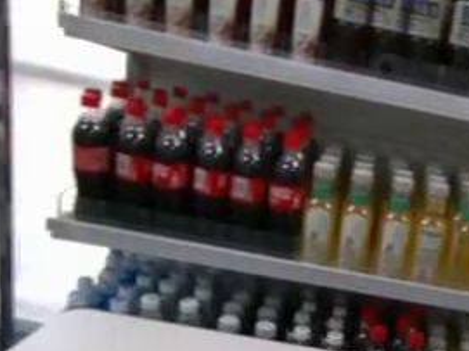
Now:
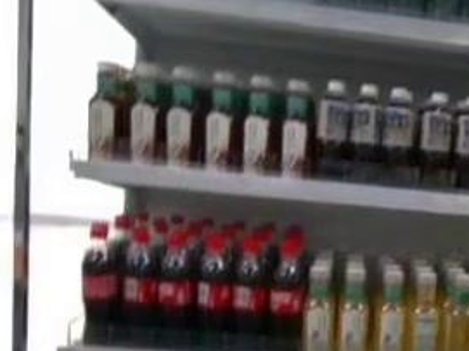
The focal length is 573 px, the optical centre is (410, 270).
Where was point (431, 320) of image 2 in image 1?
[437, 234]
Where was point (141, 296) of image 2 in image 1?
[133, 174]
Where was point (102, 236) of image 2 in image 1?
[94, 104]
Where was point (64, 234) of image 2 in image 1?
[61, 94]
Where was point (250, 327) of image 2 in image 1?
[246, 220]
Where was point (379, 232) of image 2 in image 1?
[395, 131]
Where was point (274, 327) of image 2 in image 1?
[272, 223]
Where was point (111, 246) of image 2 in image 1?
[103, 116]
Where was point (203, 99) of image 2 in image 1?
out of view
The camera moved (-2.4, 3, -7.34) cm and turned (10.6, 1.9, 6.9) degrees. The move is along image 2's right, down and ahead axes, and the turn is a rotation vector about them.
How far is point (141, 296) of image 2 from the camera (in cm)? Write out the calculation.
Match in image 1: (133, 174)
Lens distortion: small
Without the rotation = (133, 174) rotated by (-10.6, -1.9, -6.9) degrees = (108, 315)
Disparity in x = 108 - 141 = -33 px
Pixels from centre = 108 - 410 = -302 px
Depth = (focal length * move right - pixels from centre * move ahead) / disparity = (573 * (-2.4) - (-302) * (-7.34)) / (-33) = (-1375.2 - 2216.68) / (-33) = -3591.88 / (-33) = 108.8 cm
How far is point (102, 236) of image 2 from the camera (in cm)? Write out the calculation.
Match in image 1: (94, 104)
Lens distortion: small
Without the rotation = (94, 104) rotated by (-10.6, -1.9, -6.9) degrees = (67, 251)
Disparity in x = 67 - 102 = -35 px
Pixels from centre = 67 - 410 = -343 px
Depth = (focal length * move right - pixels from centre * move ahead) / disparity = (573 * (-2.4) - (-343) * (-7.34)) / (-35) = (-1375.2 - 2517.62) / (-35) = -3892.82 / (-35) = 111.2 cm
